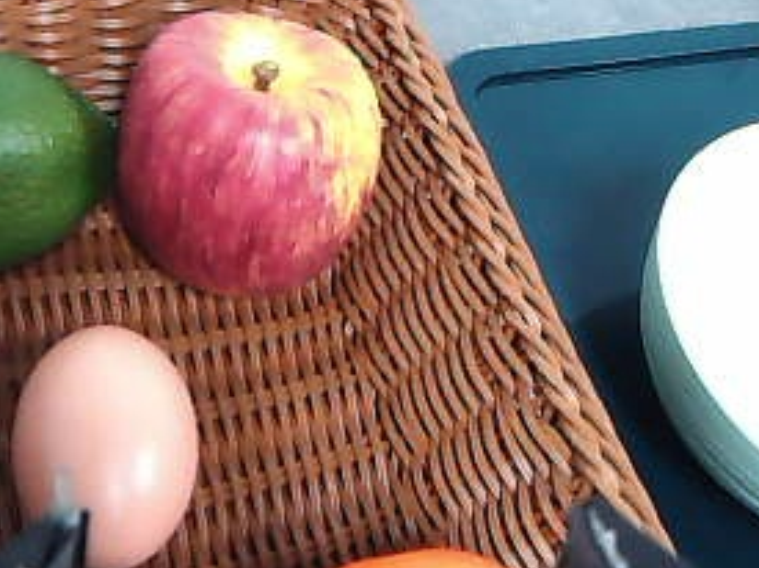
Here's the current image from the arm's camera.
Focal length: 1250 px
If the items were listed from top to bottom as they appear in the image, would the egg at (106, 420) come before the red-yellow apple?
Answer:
No.
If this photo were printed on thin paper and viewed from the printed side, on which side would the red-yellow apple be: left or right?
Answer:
Left.
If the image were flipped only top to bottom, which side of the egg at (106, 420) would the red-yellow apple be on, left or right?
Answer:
Right.
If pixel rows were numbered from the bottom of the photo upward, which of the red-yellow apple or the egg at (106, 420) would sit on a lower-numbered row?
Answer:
The egg.
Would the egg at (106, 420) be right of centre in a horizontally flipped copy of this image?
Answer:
Yes.
